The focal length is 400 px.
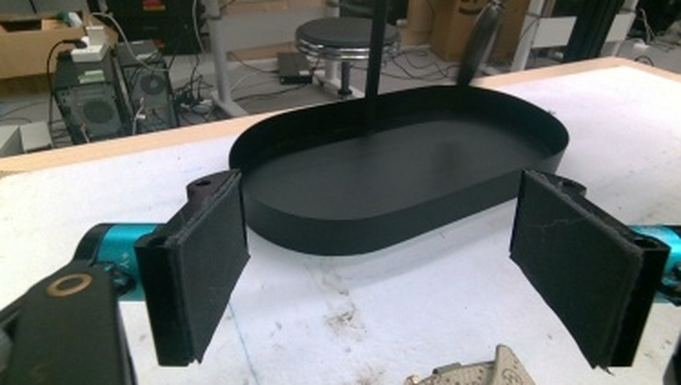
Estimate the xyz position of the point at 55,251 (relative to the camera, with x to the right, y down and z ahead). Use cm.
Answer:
(-18.0, 3.7, 24.9)

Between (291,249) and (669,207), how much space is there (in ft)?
0.980

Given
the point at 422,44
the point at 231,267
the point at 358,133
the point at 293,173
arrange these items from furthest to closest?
the point at 422,44 > the point at 358,133 > the point at 293,173 > the point at 231,267

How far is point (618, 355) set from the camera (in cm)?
7.1

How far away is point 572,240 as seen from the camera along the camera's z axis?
8.2 centimetres

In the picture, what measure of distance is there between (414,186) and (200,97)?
1847 millimetres

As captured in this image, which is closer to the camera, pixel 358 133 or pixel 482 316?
pixel 482 316

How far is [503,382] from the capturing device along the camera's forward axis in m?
0.156

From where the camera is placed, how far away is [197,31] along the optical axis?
2.383 m

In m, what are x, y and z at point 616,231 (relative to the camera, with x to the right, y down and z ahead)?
(0.051, 0.007, 0.072)

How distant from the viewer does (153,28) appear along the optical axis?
2410 millimetres

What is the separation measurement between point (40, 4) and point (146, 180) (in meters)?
3.066

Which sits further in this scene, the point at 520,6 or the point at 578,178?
the point at 520,6

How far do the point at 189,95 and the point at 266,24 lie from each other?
0.501 meters

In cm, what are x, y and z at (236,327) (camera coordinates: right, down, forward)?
(-5.4, 7.1, 20.8)

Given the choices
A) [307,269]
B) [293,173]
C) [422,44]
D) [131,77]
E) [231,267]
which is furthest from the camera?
[422,44]

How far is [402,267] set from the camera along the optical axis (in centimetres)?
24.6

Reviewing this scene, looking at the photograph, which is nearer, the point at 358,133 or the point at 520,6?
the point at 358,133

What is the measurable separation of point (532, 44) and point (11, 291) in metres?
2.499

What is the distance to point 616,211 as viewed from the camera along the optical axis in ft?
0.987

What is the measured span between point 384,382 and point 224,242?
0.436 ft

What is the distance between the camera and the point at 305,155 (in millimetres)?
344

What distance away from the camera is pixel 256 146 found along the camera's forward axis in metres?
0.329
